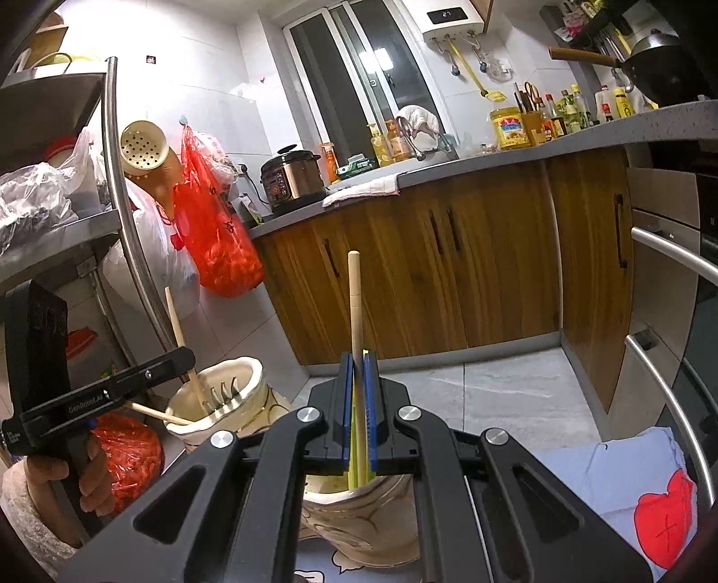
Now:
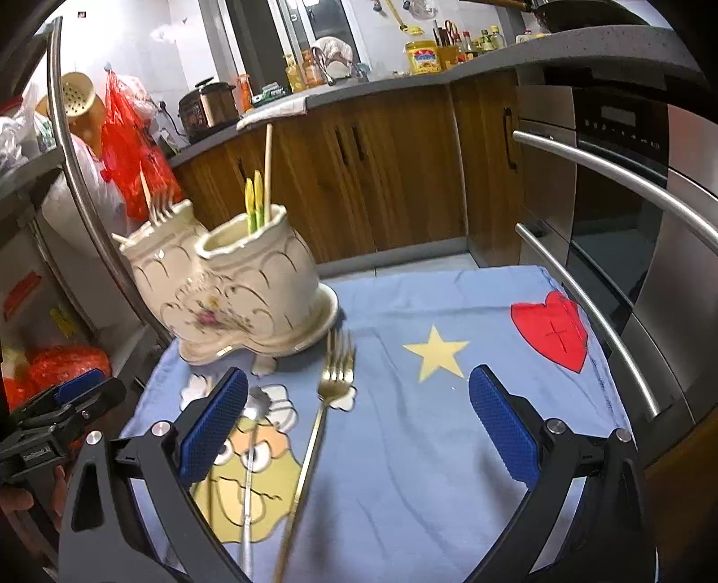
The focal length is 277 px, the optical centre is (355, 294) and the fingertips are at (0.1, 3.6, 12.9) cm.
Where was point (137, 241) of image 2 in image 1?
[200, 427]
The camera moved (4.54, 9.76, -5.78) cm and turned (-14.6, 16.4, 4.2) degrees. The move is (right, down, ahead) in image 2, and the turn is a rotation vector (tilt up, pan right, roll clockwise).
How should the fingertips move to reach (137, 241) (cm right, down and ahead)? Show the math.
In image 1: (200, 427)
Lens distortion: too large to triangulate
Depth ≈ 16.3 cm
Right of the camera ≈ -17.1 cm
Down from the camera ≈ -4.2 cm
From the fingertips = (right, down, depth) - fingertips = (-17.1, -4.2, 16.3) - (0.1, 3.6, 12.9) = (-17.2, -7.8, 3.4) cm
Is that point where the fingertips would close? no
